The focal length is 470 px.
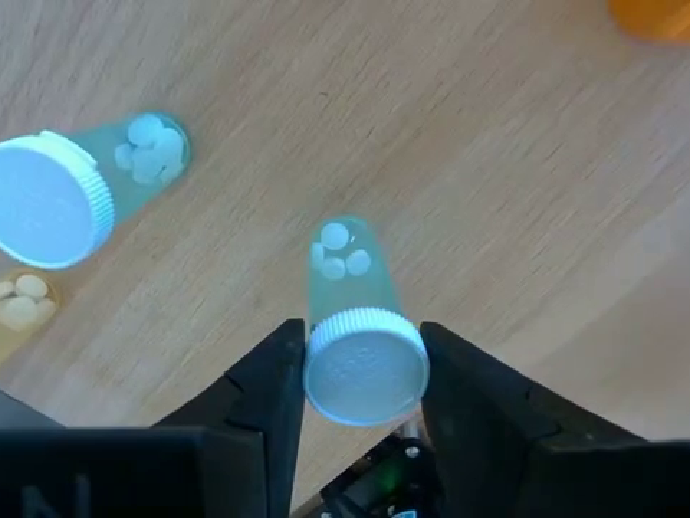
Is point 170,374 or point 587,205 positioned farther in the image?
point 170,374

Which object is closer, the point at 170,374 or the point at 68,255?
the point at 68,255

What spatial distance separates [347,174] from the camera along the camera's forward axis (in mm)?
147

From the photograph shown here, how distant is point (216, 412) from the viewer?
0.062 m

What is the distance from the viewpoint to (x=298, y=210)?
15.2cm

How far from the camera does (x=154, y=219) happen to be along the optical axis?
0.154m

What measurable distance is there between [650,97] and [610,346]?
24.8 centimetres

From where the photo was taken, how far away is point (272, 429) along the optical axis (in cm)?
6.4

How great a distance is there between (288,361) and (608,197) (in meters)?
0.118

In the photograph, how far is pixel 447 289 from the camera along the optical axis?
16.1 cm

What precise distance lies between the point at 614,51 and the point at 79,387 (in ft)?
0.721

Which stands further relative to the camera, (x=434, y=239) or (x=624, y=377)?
(x=624, y=377)

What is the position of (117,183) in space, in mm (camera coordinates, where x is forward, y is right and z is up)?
(104, -52, 17)

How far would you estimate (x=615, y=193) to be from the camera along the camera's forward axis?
146 millimetres

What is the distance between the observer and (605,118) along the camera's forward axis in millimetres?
138

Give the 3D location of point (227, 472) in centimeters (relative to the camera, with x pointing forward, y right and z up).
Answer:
(4.5, -1.2, -2.1)

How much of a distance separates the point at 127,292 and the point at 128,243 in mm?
20

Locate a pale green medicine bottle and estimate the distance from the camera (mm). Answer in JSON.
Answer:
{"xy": [347, 274], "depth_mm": 134}
